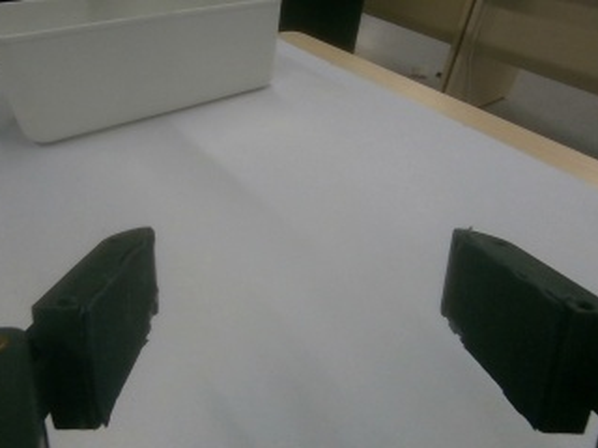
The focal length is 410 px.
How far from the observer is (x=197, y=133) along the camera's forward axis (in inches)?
14.56

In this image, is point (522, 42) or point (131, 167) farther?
point (522, 42)

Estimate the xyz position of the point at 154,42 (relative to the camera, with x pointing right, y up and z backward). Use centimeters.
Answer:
(-12.5, 15.7, -33.8)

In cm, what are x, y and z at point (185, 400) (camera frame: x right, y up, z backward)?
(-5.4, -8.4, -18.8)

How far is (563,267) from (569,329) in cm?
24.5

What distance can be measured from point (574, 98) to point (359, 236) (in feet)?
8.291

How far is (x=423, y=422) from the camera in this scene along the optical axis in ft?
0.633

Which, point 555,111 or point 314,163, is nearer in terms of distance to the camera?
point 314,163

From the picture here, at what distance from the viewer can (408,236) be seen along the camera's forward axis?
29.2cm

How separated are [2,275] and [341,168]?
25.7 cm

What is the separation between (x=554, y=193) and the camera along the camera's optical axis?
34.8 cm

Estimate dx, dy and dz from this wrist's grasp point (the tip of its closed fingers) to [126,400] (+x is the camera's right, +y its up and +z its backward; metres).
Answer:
(-0.080, -0.077, -0.072)

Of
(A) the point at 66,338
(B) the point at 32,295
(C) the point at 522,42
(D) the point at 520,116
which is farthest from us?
(D) the point at 520,116

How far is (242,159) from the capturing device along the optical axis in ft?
1.135

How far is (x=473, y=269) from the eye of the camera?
93 millimetres

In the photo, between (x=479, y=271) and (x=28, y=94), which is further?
(x=28, y=94)

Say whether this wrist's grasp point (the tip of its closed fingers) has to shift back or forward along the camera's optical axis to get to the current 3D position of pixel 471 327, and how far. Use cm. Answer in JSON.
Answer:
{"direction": "back", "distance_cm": 1.9}

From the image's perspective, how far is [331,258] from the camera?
268 millimetres

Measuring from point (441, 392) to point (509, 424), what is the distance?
30 mm

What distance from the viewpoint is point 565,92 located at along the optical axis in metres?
2.278

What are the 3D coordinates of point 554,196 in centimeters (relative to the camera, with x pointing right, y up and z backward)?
(20.4, 2.2, -34.4)

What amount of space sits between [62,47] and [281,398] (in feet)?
0.980

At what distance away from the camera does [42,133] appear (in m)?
0.324

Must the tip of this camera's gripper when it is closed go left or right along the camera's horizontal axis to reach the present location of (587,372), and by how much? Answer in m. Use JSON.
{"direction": "right", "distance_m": 0.050}

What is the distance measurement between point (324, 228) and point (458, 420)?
0.141m

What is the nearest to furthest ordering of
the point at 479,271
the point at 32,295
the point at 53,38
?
the point at 479,271 → the point at 32,295 → the point at 53,38

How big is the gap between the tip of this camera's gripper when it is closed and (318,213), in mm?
190
